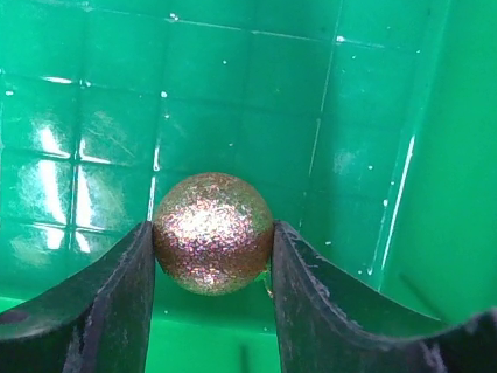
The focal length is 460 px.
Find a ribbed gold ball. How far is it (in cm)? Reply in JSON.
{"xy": [212, 221], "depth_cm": 12.9}
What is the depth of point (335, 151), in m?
0.157
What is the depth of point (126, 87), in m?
0.154
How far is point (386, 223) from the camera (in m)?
0.163
